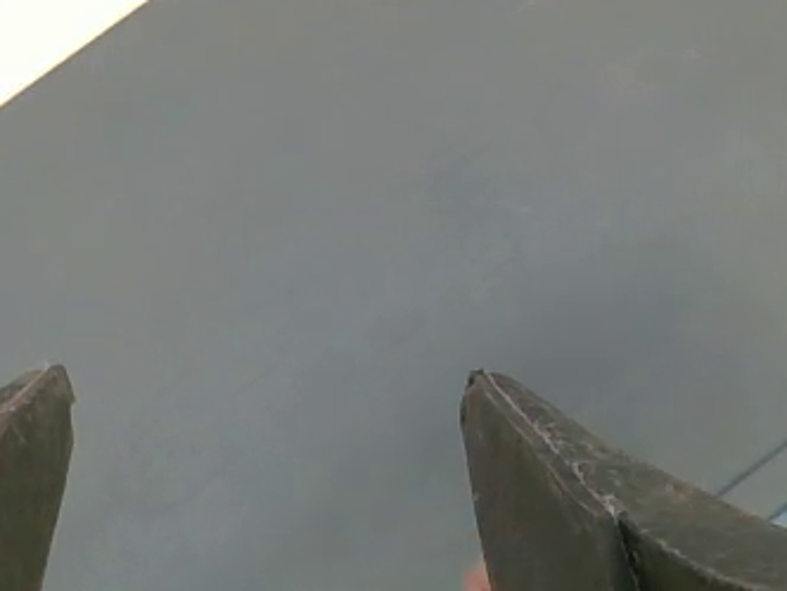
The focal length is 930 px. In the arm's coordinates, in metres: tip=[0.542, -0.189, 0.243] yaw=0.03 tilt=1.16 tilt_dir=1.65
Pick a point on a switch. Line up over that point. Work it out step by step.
Switch: at (484, 131)
Going straight down, the gripper lands at: (350, 468)
Gap right in the image: about 0.053 m
Gap up in the image: about 0.117 m
Image right, in the arm's axes = (cos(yaw), sin(yaw)) = (cos(0.03), sin(0.03)) = (1.000, 0.030)
Image up, in the arm's axes = (-sin(yaw), cos(yaw)) = (-0.030, 1.000)
Move = gap right * image right + gap up * image up = 0.053 * (1.000, 0.030) + 0.117 * (-0.030, 1.000) = (0.049, 0.119) m
New position = tip + move = (0.542, -0.189) + (0.049, 0.119) = (0.591, -0.070) m
Length of the move = sqrt(0.049^2 + 0.119^2) = 0.129 m
Lined up already (within 0.02 m)? 0.129 >= 0.02, so no
